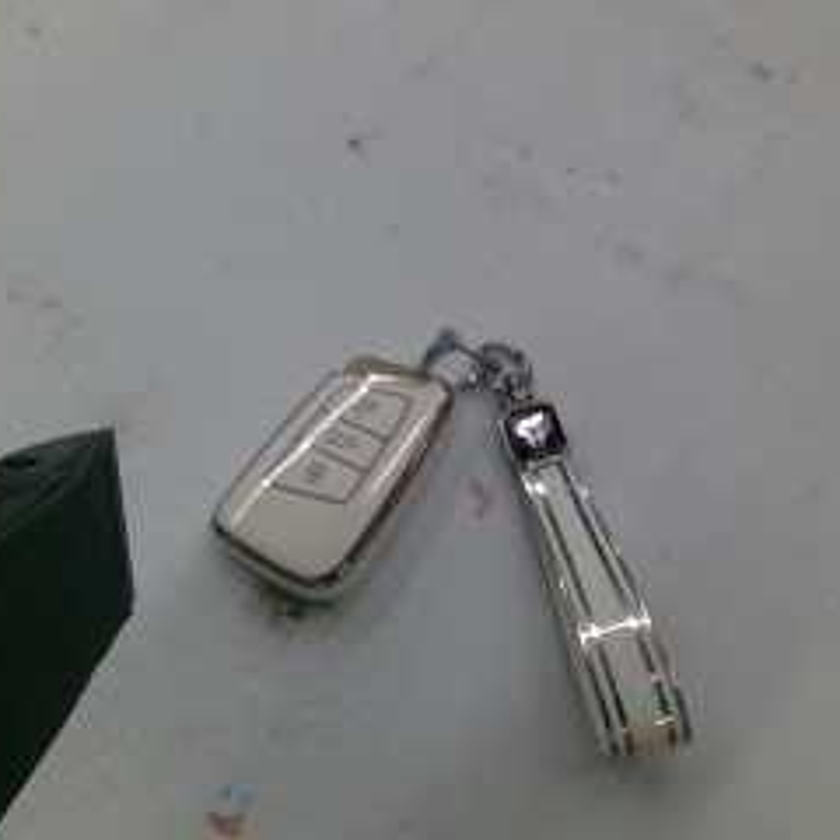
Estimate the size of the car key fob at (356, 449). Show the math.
Actual size ≈ 6.8 cm
Edge pixels: (262, 575), (418, 368)
Apparent size = sqrt((418 - 262)^2 + (575 - 368)^2) = 259 px
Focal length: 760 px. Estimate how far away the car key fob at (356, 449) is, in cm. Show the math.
Distance from the camera = focal length * actual size / apparent size = 760 * 6.8 / 259 = 20.0 cm
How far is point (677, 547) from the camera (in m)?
0.194
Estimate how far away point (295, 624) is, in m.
0.193
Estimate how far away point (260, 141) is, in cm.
27.0
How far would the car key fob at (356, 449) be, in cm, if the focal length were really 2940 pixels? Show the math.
Distance from the camera = focal length * actual size / apparent size = 2940 * 6.8 / 259 = 77.2 cm
